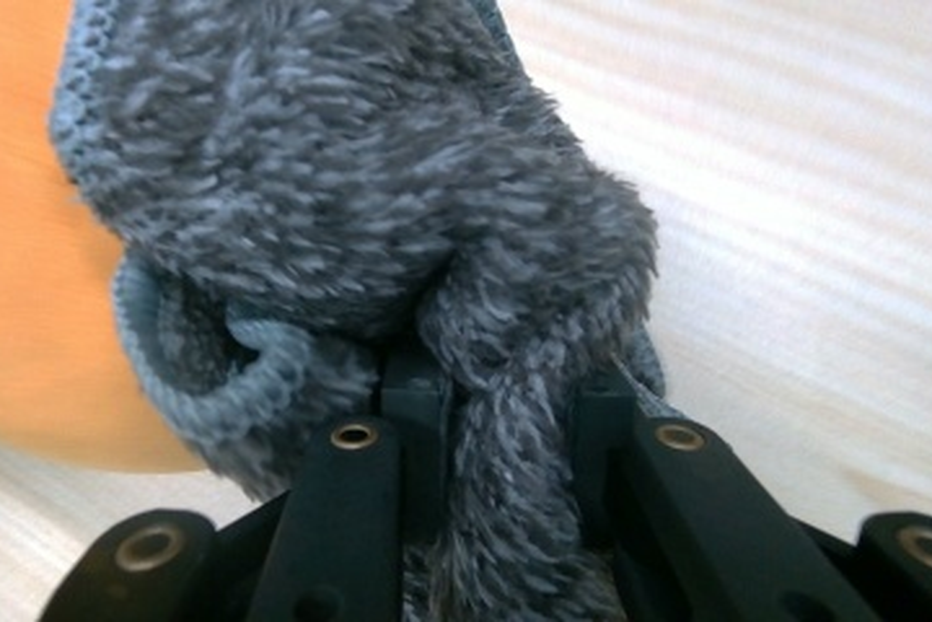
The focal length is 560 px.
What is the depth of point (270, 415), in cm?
8.1
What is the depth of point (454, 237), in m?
0.075
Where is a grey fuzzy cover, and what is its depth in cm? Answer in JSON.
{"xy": [330, 164], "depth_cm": 7.1}
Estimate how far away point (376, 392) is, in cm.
8.4
